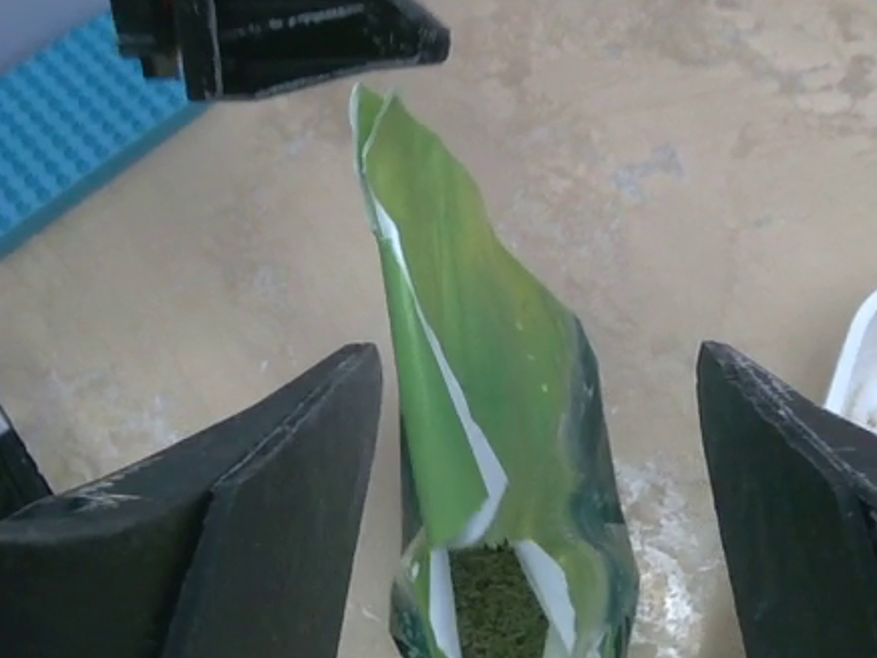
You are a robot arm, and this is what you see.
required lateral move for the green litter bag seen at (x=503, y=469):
left
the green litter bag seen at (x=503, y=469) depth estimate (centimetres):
22.5
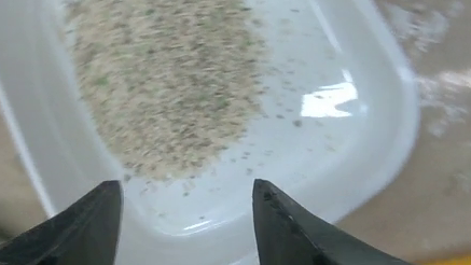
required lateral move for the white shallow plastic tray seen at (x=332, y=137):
right
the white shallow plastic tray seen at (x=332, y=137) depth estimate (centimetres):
31.6
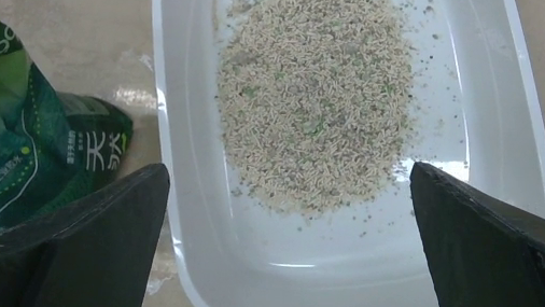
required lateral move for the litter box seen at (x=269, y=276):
left
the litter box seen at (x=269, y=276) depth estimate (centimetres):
37.0
